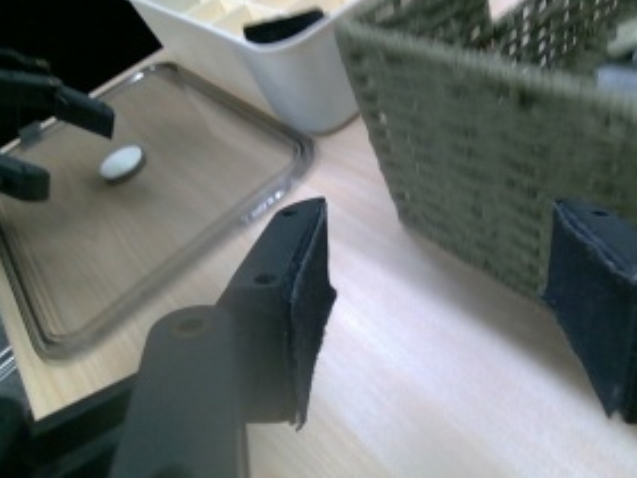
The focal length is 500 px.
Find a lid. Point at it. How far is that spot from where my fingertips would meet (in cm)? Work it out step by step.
Where the fingertips would meet: at (433, 241), depth ≈ 11.2 cm
Lid: at (96, 244), depth ≈ 33.3 cm
Forward = object depth - fingertip depth = 33.3 - 11.2 = 22.1 cm
Right of the fingertips ≈ -21.0 cm
Down from the fingertips ≈ 1.9 cm
Distance = sqrt(forward^2 + right^2 + down^2) = sqrt(22.1^2 + (-21.0)^2 + 1.9^2) = 30.5 cm
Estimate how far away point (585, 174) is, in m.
0.15
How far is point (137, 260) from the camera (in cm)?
31.1
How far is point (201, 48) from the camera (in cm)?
39.1
